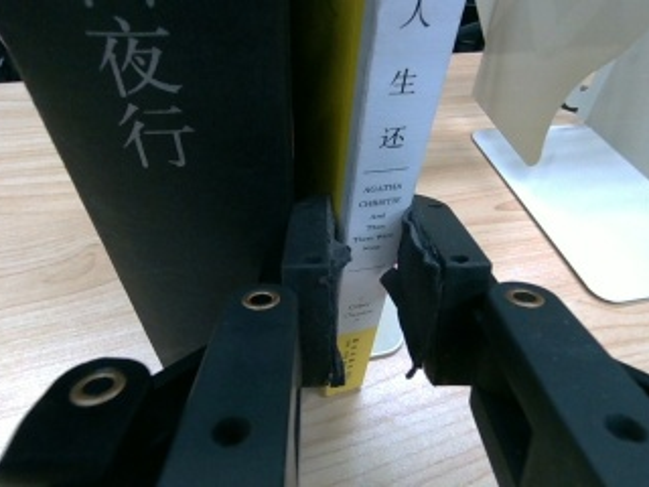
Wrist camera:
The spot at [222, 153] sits 0.07 m from the camera.
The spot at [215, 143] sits 0.07 m from the camera.
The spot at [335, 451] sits 0.14 m from the camera.
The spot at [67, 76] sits 0.06 m from the camera.
